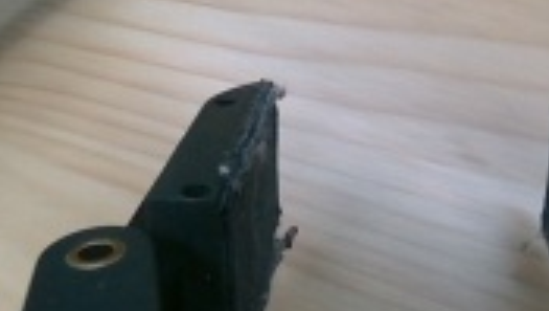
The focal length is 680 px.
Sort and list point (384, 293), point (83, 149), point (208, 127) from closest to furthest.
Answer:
point (208, 127), point (384, 293), point (83, 149)

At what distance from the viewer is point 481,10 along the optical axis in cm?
13.4

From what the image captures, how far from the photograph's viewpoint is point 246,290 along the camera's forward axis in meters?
0.080

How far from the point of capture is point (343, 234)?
119 mm

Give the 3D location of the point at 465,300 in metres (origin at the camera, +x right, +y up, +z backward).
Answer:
(0.031, -0.024, -0.110)

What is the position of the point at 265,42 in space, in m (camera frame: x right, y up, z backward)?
(-0.002, 0.023, -0.139)

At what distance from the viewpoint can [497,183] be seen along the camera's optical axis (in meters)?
0.117

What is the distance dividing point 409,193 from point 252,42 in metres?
0.046

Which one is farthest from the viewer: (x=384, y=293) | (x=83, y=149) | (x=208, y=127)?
(x=83, y=149)

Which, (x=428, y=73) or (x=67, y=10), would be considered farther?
(x=67, y=10)

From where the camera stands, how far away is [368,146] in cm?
12.5

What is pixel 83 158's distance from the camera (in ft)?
0.440

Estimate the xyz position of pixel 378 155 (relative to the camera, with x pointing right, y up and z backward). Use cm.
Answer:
(1.9, 0.0, -12.4)

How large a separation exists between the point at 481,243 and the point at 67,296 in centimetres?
7.3

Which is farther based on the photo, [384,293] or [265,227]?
[384,293]

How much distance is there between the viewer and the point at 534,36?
0.424ft

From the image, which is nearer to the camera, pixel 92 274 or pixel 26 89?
pixel 92 274

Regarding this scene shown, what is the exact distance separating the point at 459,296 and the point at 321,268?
0.077 ft

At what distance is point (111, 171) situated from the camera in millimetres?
132

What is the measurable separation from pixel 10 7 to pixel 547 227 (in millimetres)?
115

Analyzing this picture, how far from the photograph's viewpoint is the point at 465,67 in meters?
0.129

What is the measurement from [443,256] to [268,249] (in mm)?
34
